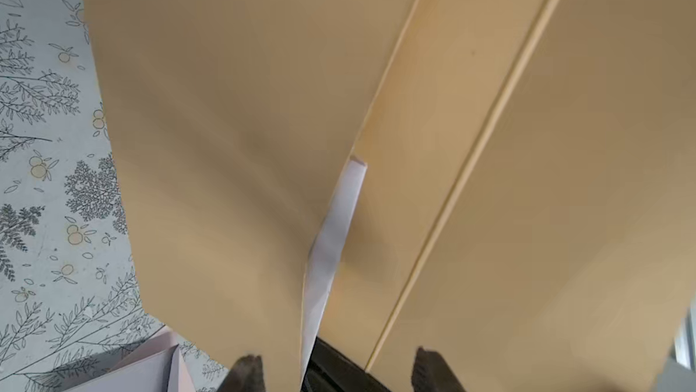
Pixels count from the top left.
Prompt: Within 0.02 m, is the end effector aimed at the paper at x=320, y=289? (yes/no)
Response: yes

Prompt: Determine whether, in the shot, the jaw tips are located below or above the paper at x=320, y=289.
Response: below

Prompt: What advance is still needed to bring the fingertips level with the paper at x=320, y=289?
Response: 0.03 m

